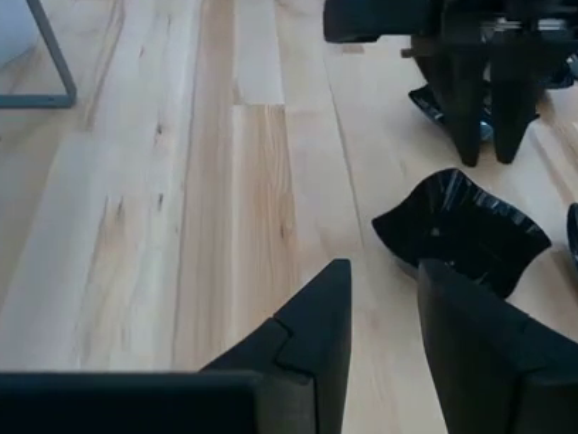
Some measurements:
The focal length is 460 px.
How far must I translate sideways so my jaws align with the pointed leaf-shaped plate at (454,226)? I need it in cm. 6.4 to the right
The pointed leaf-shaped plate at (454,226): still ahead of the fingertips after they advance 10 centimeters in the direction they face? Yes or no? yes
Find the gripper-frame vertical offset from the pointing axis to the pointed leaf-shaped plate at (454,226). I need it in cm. 6.8 down
